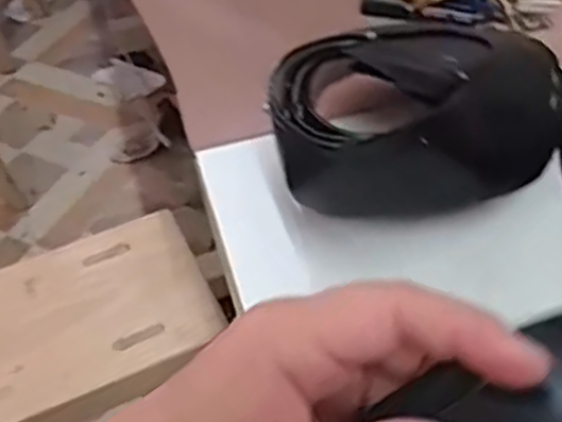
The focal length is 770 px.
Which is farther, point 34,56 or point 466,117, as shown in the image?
point 34,56

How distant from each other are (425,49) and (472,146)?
8.2 centimetres

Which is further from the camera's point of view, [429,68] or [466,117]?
[429,68]

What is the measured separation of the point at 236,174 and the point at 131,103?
128.4cm

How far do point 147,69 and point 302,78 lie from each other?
55.29 inches

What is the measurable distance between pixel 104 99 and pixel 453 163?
4.920 feet

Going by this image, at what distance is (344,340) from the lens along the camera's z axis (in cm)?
19.6

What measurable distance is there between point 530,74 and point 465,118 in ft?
0.29

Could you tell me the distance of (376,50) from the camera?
0.48 m

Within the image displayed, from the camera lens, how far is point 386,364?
0.696 ft

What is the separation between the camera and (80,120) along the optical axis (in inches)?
67.40

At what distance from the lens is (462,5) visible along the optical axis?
26.88 inches

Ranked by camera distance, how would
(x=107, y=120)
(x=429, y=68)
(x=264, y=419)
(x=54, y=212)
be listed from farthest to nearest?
(x=107, y=120)
(x=54, y=212)
(x=429, y=68)
(x=264, y=419)

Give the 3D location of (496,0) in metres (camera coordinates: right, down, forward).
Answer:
(0.195, -0.190, 0.688)

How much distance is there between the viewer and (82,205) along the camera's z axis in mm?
1579

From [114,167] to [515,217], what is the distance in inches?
49.91

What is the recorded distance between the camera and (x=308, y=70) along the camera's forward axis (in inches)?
18.95

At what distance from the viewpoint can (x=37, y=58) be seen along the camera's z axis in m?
1.97

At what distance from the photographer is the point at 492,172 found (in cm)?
46.3

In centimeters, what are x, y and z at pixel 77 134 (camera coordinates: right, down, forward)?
(-44.5, -16.7, 169.2)

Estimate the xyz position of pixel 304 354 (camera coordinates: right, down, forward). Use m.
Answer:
(0.006, 0.037, 0.196)

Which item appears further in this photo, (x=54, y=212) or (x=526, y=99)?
(x=54, y=212)

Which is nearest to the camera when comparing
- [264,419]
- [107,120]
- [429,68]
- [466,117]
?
[264,419]
